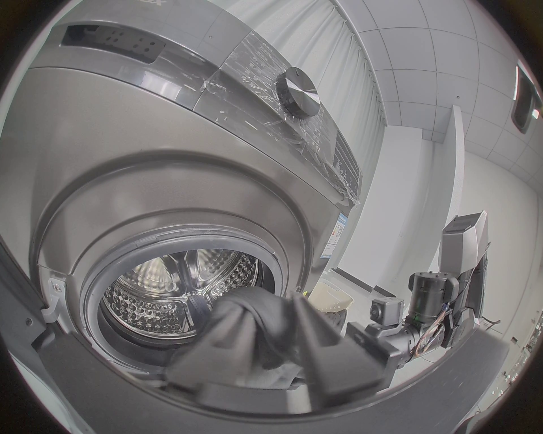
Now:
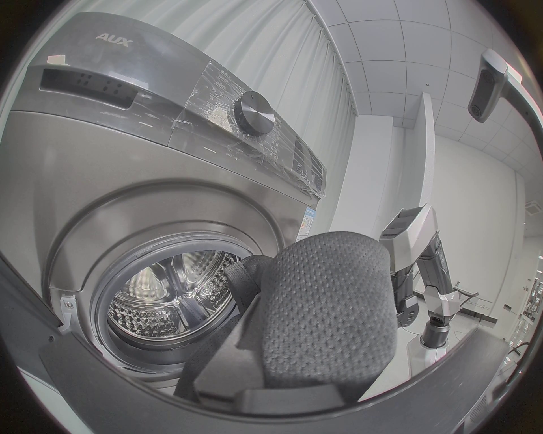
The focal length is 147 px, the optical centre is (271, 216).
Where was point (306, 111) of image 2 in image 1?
[337, 116]
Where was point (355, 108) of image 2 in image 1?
[384, 118]
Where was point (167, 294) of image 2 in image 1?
[176, 288]
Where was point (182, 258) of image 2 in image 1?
[196, 253]
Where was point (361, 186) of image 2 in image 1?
[387, 199]
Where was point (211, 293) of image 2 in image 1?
[222, 294]
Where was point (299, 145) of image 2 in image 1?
[340, 140]
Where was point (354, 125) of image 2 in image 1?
[383, 135]
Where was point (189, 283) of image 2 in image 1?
[201, 280]
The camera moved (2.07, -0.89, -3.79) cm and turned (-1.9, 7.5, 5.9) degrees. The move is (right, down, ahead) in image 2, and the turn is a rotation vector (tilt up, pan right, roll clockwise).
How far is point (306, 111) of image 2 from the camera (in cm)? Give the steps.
Match in image 1: (337, 116)
Lens distortion: too large to triangulate
Depth by eye: about 110.4 cm
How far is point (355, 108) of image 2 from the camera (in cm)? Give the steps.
Match in image 1: (384, 118)
Lens distortion: too large to triangulate
Depth by eye: about 225.0 cm
